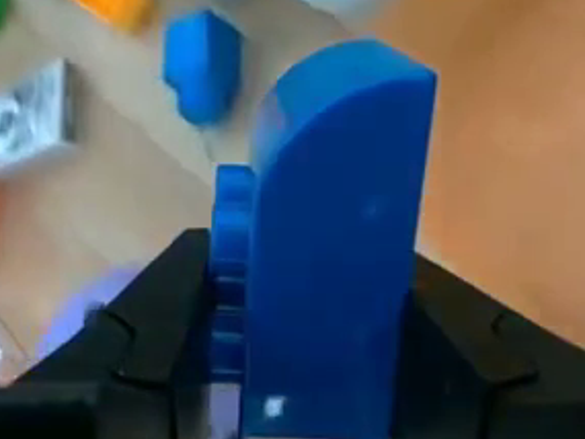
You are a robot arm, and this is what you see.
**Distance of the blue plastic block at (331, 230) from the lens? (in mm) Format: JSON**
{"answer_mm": 78}

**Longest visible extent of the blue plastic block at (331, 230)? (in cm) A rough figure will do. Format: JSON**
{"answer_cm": 5}

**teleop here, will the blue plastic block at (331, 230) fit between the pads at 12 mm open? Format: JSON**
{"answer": false}

